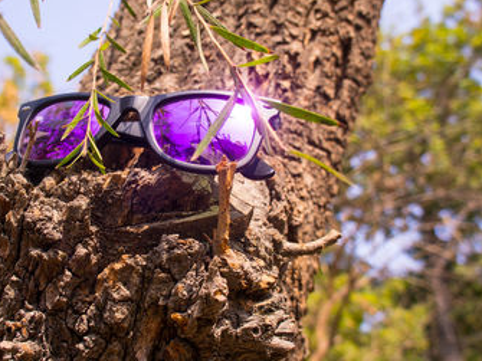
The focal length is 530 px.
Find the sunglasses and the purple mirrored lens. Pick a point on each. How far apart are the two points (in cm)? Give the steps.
Sunglasses: pixel (151, 128), depth ≈ 31.1 cm
Purple mirrored lens: pixel (196, 125), depth ≈ 31.4 cm
Difference across the image ≈ 2.6 cm
Depth difference = 31.4 - 31.1 = 0.3 cm
Distance = sqrt(difference across the image^2 + depth difference^2) = sqrt(2.6^2 + 0.3^2) = 2.6 cm
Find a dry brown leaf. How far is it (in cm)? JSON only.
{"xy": [147, 52], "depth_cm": 26.4}
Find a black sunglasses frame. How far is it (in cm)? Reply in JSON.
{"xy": [146, 128], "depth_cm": 31.1}
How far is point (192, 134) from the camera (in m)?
0.314
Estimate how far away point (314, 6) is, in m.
0.408
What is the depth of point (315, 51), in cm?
40.2
